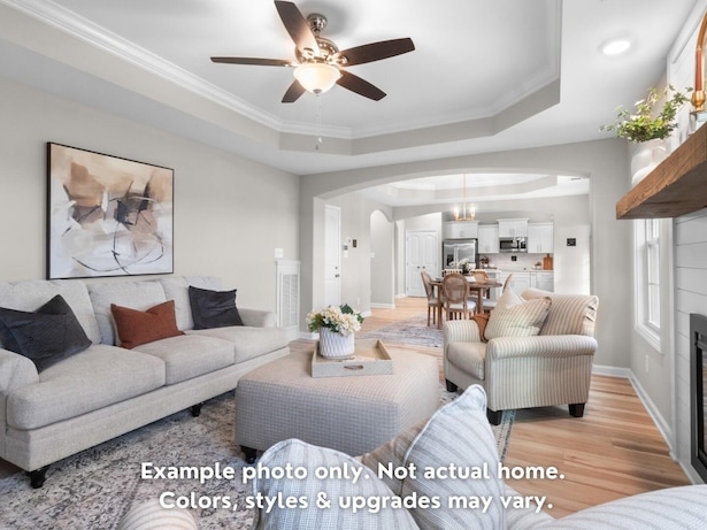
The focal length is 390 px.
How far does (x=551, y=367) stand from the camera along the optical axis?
2.81 metres

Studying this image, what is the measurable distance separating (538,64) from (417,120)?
1417 millimetres

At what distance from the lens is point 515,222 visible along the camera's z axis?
30.2 ft

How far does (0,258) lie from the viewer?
278cm

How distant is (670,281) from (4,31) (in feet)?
13.7

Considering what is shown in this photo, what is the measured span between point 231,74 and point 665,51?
310cm

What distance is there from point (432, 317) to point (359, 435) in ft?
18.6

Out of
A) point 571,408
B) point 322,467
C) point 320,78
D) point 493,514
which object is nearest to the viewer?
point 322,467

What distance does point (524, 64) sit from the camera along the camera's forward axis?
3097 millimetres

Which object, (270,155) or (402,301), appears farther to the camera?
(402,301)

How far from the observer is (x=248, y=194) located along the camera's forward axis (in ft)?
16.3

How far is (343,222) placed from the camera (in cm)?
715

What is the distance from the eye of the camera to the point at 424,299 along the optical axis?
1075 centimetres

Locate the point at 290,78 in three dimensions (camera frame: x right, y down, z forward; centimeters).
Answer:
(-55, -162, 340)

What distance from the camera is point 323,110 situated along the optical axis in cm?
409

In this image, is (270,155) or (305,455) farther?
(270,155)

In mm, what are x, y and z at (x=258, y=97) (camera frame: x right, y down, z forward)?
(-922, -1624, 3792)

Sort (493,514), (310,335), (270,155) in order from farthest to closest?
(310,335), (270,155), (493,514)

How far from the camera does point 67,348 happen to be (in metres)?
2.47

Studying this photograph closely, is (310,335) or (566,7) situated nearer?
(566,7)

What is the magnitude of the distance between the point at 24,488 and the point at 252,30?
300cm

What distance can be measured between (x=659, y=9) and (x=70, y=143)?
401 cm

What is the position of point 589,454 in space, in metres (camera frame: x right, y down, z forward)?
(1.42, 1.14, 2.34)
